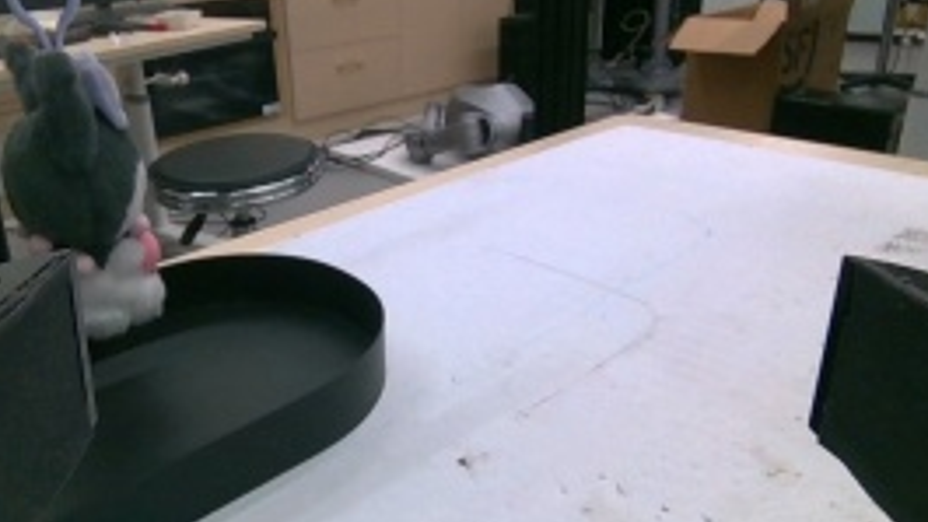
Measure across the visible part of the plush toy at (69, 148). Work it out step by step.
Physical size ≈ 5.0 cm
Edge pixels: (6, 171), (125, 128)
Apparent size = sqrt((125 - 6)^2 + (171 - 128)^2) = 127 px
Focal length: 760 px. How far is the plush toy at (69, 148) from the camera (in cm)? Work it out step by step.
Distance = focal length * physical size / apparent size = 760 * 5.0 / 127 = 29.9 cm
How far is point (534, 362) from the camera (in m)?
0.362
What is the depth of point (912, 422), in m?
0.078
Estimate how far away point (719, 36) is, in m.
2.290
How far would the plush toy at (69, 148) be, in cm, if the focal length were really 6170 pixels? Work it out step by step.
Distance = focal length * physical size / apparent size = 6170 * 5.0 / 127 = 242.9 cm
